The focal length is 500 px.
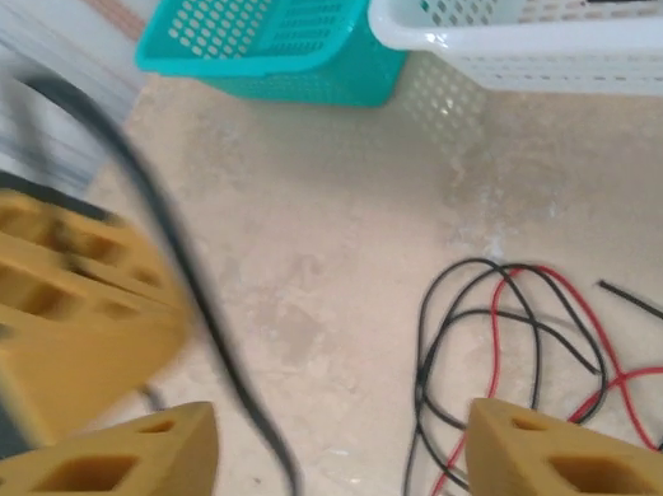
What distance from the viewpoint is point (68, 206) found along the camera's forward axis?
135 mm

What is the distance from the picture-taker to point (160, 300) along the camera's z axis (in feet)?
0.39

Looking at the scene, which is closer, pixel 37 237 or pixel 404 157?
pixel 37 237

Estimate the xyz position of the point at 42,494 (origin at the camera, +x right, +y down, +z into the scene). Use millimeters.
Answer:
(-36, 30, 62)

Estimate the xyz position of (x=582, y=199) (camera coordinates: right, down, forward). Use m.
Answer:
(0.153, -0.030, 0.302)

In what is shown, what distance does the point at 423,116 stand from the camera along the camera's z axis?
39.2 centimetres

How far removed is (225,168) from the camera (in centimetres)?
50.6

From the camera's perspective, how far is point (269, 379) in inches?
15.18

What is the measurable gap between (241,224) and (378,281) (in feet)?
0.53

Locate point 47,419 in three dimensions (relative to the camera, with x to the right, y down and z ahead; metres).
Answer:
(-0.061, 0.037, 0.108)

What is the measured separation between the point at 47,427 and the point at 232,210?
37.8cm

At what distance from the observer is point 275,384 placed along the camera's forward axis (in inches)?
15.00

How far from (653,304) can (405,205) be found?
6.75 inches

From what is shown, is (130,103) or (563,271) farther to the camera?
(130,103)

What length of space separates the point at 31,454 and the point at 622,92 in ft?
1.12

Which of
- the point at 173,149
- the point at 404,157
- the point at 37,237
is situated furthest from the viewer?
the point at 173,149

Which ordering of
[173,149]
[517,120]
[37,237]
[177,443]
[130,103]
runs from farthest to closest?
[130,103]
[173,149]
[517,120]
[37,237]
[177,443]

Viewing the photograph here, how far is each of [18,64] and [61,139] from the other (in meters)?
0.10

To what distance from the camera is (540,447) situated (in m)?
0.07

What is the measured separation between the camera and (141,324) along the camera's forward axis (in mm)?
112

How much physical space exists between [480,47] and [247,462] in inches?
12.50

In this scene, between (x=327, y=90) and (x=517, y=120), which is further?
(x=327, y=90)

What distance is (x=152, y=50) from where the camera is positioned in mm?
470
